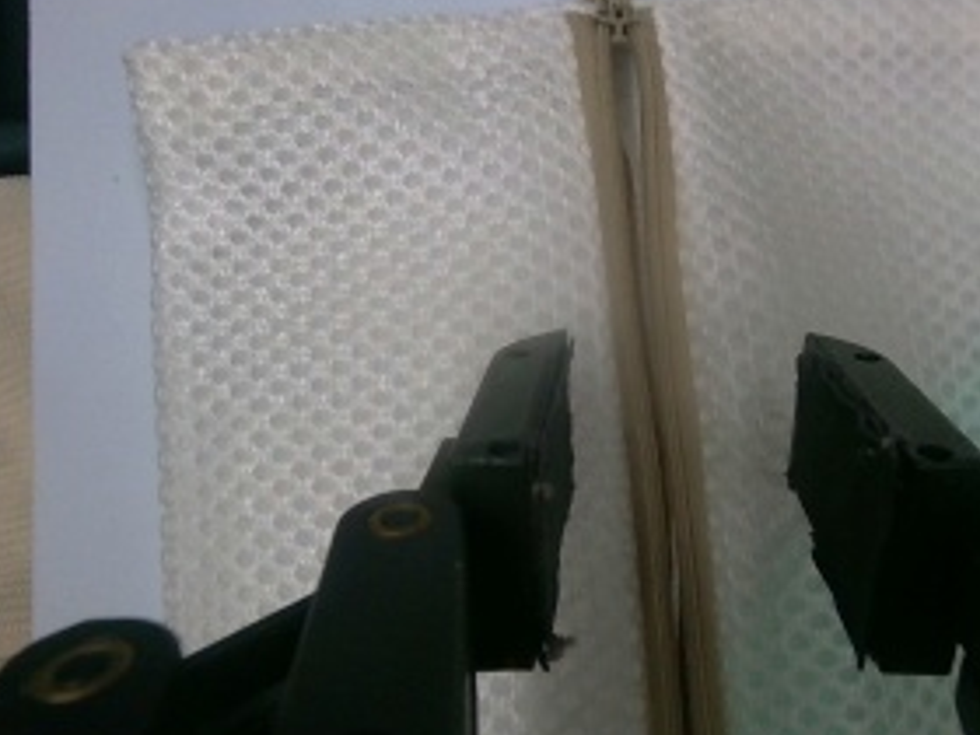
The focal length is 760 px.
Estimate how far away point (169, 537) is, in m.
0.126
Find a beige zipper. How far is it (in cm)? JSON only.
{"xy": [617, 40], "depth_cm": 13.6}
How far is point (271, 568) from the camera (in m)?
0.124
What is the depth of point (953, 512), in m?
0.072
